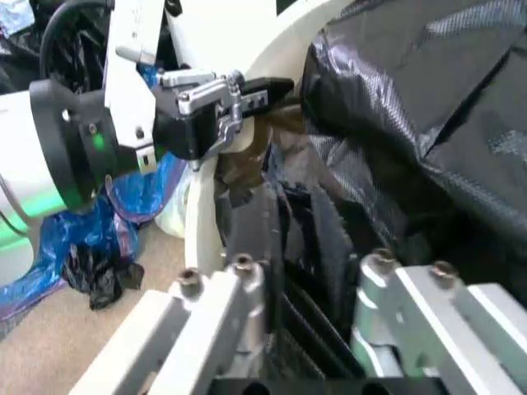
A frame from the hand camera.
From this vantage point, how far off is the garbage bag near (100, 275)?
22.6 in.
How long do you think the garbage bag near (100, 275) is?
5.5 in.
